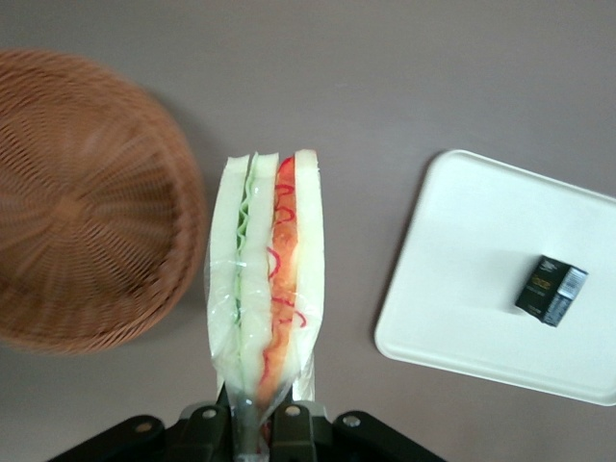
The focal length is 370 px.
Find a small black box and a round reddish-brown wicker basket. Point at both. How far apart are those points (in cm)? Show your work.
Small black box: at (551, 290), depth ~ 42.8 cm
Round reddish-brown wicker basket: at (78, 203), depth ~ 39.4 cm
Difference across the image ~ 53.4 cm
Depth difference = 42.8 - 39.4 = 3.4 cm
Distance = sqrt(difference across the image**2 + depth difference**2) = sqrt(53.4**2 + 3.4**2) = 53.5 cm
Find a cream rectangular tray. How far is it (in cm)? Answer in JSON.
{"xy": [472, 280], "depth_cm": 46.4}
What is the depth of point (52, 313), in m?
0.406
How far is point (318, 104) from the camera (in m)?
0.409
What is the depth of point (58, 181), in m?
0.388
